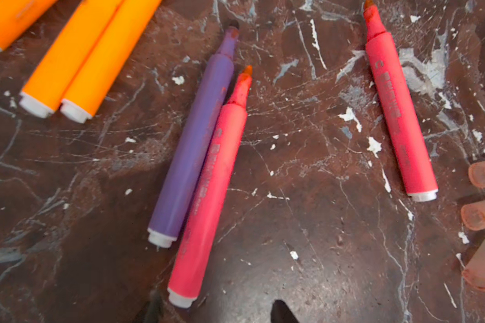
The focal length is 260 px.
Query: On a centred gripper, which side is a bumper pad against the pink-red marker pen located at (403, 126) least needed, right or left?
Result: Left
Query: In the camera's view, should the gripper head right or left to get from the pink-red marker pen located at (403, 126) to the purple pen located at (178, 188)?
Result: Left
